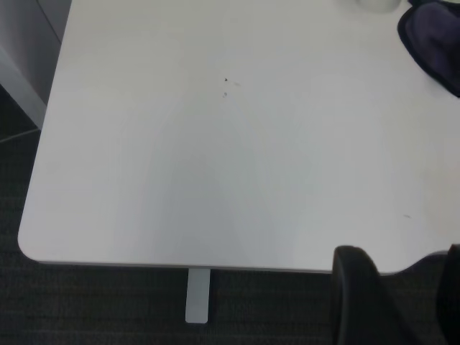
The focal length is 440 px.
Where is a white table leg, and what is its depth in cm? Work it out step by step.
Pixel: (197, 305)
Edge pixels: (187, 295), (208, 296)
Span in pixels = √((208 − 187)² + (296 − 295)²) = 21 px
True span ≈ 6.3 cm
Depth = focal length × true span / span in pixels = 440 × 6.3 / 21 = 132.0 cm
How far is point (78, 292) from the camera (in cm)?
132.5
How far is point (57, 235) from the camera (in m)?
0.487
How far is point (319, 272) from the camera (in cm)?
47.1
